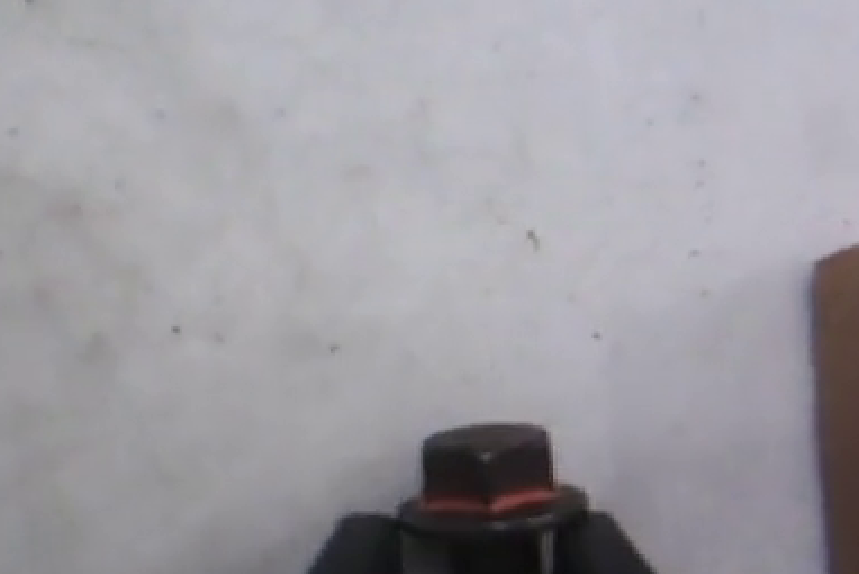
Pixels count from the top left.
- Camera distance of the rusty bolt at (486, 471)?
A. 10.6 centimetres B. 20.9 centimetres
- A.
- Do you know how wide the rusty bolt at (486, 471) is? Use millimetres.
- 13 millimetres
